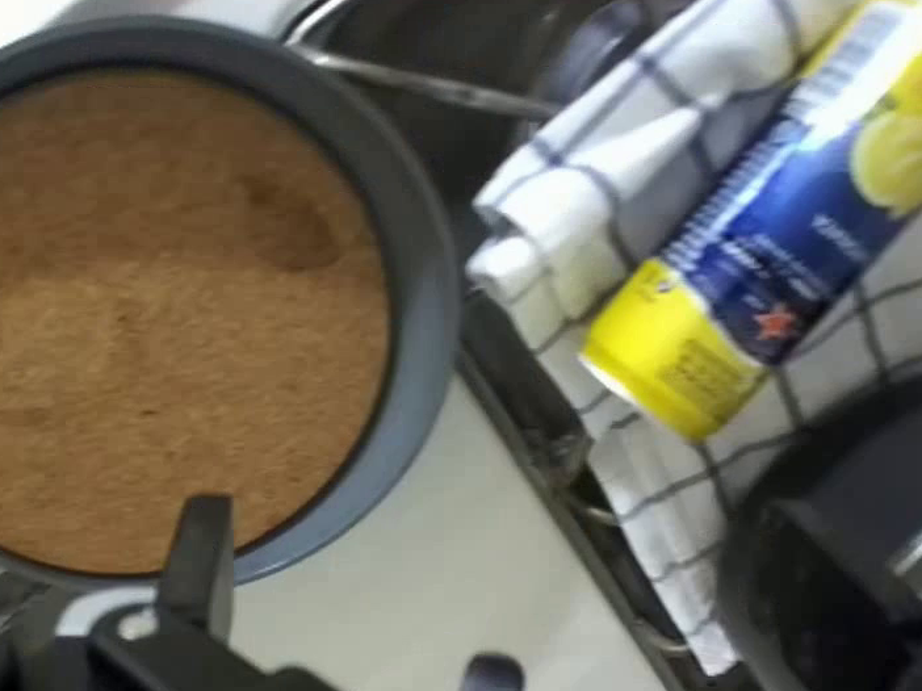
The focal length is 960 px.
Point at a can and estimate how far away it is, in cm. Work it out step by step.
Pixel: (805, 218)
Endpoints: (742, 159), (866, 269)
Size in pixels = √((866 − 742)² + (269 − 159)²) = 166 px
True size ≈ 5.3 cm
Distance from the camera = focal length × true size ÷ size in pixels = 960 × 5.3 ÷ 166 = 30.7 cm
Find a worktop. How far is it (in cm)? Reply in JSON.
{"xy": [424, 614], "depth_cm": 47.0}
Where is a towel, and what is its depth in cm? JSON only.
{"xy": [909, 325], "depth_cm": 39.7}
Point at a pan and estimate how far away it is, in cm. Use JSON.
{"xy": [427, 325], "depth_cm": 35.6}
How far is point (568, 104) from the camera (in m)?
0.346
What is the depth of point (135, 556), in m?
0.372
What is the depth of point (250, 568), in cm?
37.2
